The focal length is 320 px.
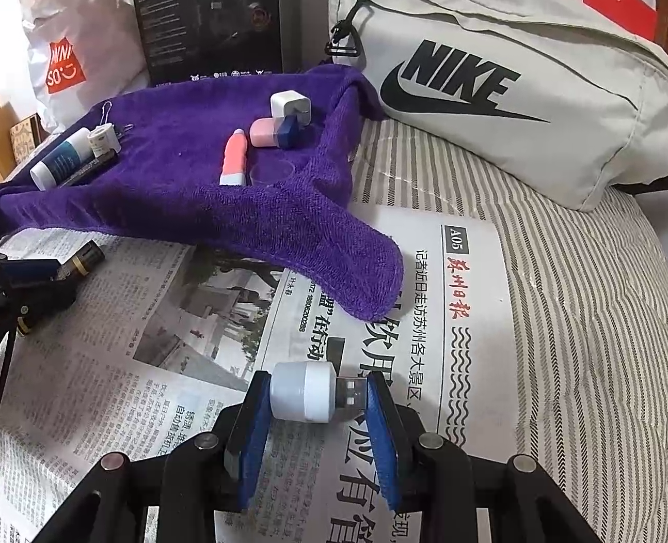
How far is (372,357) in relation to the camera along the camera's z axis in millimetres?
129

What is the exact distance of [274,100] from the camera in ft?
0.81

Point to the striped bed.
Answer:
(596, 311)

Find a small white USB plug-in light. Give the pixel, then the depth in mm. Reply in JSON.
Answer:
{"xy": [304, 391], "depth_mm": 102}

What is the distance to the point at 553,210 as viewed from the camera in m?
0.21

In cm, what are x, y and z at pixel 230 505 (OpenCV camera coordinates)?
(-2.4, 5.5, 5.8)

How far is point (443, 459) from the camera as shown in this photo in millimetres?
66

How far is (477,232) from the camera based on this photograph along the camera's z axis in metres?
0.17

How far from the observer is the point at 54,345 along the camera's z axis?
124 millimetres

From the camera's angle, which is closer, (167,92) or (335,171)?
(335,171)

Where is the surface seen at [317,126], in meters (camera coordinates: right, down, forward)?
(-0.013, -0.125, 0.253)

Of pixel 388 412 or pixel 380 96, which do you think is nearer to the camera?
pixel 388 412

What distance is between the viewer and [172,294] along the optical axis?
5.89 inches

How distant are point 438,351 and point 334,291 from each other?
0.176 ft

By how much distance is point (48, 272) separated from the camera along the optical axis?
144 mm

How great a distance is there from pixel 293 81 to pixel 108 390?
298 millimetres

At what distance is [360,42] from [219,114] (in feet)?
0.51

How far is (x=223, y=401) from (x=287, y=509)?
5.1 centimetres

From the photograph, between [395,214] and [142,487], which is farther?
[395,214]
